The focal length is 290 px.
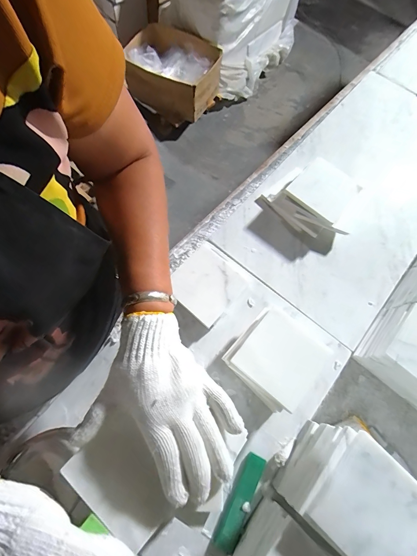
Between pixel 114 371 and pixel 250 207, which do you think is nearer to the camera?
pixel 114 371

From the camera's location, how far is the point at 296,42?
5.993 feet

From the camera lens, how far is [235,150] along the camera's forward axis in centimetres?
163.8

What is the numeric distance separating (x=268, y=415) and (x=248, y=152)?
1513 mm

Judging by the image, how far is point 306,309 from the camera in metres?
0.484

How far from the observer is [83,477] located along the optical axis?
0.874 ft

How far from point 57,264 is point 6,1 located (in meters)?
0.147

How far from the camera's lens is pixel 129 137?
0.311 m

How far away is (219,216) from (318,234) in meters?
0.186

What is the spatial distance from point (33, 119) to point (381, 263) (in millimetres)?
548

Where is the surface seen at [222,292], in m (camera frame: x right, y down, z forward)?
(0.023, 0.024, 0.461)

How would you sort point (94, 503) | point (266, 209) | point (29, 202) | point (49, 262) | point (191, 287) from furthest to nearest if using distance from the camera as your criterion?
point (266, 209), point (191, 287), point (94, 503), point (49, 262), point (29, 202)

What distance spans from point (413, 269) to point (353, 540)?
42.2 centimetres

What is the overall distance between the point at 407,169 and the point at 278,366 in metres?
0.501

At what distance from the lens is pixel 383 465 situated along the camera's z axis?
11.50 inches

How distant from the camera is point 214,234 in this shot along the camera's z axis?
1.755 feet

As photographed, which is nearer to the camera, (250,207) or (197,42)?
(250,207)

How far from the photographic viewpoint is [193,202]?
5.113 feet

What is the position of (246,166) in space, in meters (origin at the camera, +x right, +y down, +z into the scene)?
(0.205, -0.606, 1.594)

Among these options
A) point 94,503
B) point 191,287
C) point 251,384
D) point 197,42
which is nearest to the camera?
point 94,503

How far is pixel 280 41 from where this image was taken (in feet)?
5.265

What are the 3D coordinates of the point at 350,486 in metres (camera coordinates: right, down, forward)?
(0.139, 0.203, 0.277)

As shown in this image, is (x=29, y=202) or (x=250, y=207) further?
(x=250, y=207)
